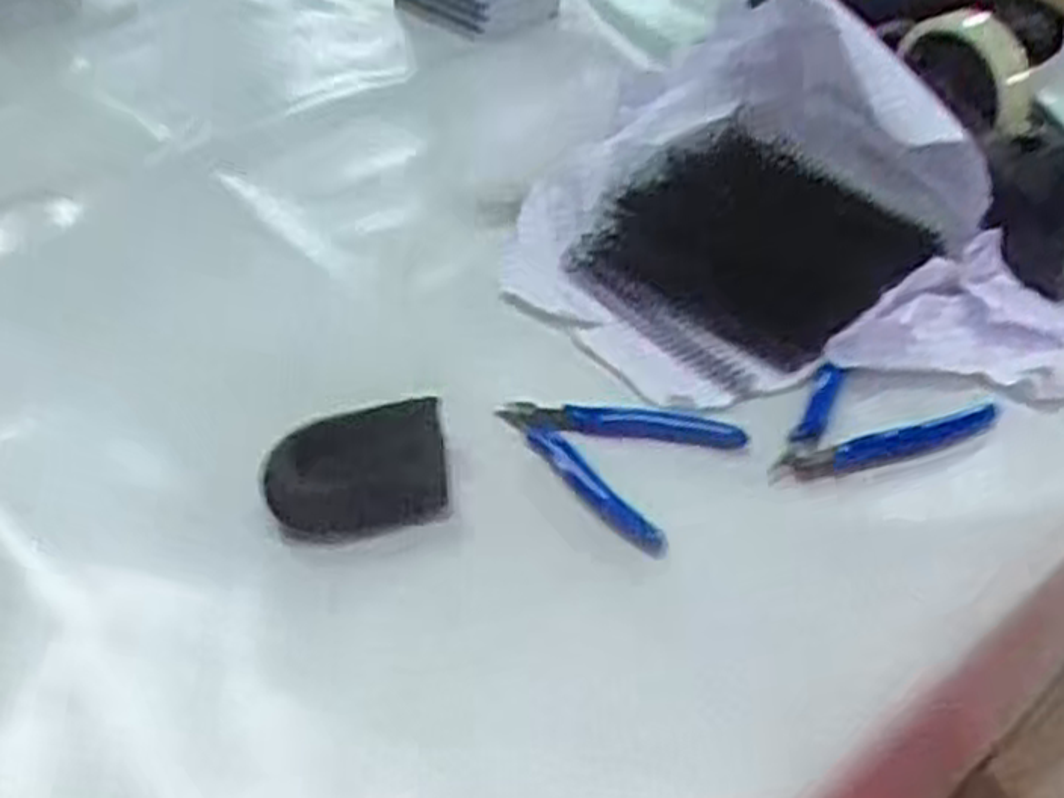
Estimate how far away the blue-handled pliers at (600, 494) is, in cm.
55.9
